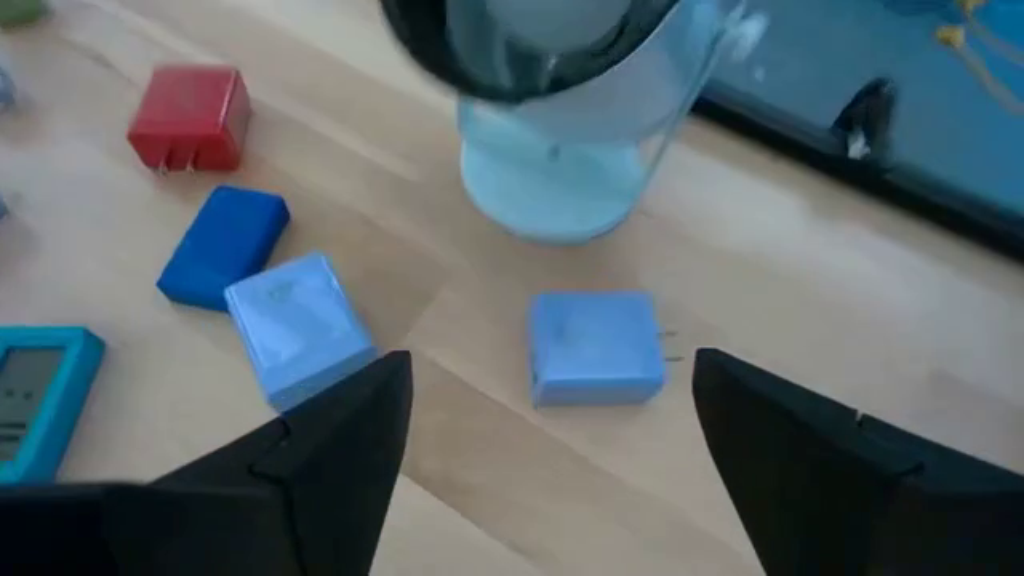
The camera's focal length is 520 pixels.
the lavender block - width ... 6 cm
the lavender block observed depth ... 22 cm
